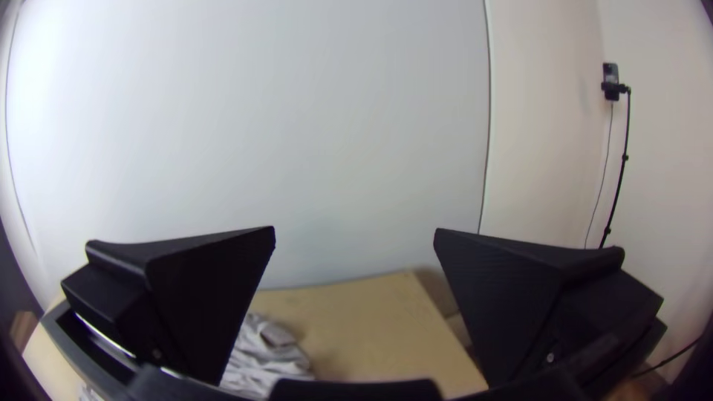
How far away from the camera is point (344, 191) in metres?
0.587

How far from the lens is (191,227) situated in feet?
1.701

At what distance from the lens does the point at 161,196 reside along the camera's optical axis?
48.0cm

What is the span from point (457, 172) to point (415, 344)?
17.44 inches

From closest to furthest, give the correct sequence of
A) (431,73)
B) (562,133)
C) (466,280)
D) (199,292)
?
(199,292) < (466,280) < (431,73) < (562,133)

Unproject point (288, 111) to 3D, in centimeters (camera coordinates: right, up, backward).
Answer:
(-13.9, 12.1, -51.3)

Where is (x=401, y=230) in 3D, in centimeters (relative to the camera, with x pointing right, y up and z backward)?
(12.1, -16.0, -64.9)

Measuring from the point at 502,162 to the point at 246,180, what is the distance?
699 mm

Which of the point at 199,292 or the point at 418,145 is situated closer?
the point at 199,292

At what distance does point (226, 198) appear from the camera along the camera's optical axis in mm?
526

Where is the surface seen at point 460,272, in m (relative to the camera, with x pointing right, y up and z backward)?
(0.038, -0.037, -0.082)

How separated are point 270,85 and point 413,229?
50.0 cm

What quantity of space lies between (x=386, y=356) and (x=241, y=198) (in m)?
0.448

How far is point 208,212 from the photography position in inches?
20.52

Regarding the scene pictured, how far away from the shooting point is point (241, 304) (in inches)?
2.83

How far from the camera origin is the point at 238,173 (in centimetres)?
51.9

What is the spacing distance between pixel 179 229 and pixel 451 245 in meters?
0.641

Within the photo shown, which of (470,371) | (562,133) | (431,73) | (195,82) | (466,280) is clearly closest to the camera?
(466,280)

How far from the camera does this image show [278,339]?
1.263 ft

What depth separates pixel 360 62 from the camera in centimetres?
51.7

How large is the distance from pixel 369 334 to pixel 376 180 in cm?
34.8

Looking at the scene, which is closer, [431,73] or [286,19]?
[286,19]
